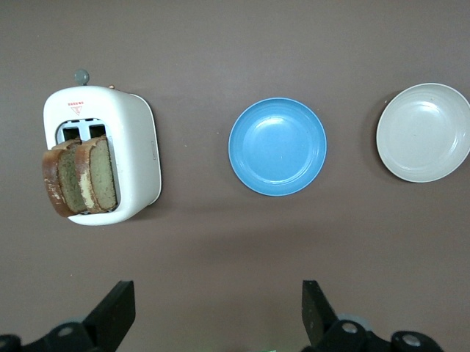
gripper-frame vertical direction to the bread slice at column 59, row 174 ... up
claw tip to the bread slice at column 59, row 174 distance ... 12.9 inches
